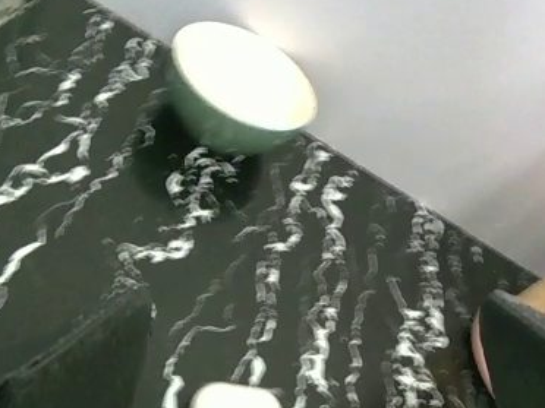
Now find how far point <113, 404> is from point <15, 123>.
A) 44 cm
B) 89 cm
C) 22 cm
A) 44 cm
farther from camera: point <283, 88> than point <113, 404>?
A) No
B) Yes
B) Yes
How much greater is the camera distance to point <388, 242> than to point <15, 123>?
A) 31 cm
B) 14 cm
B) 14 cm
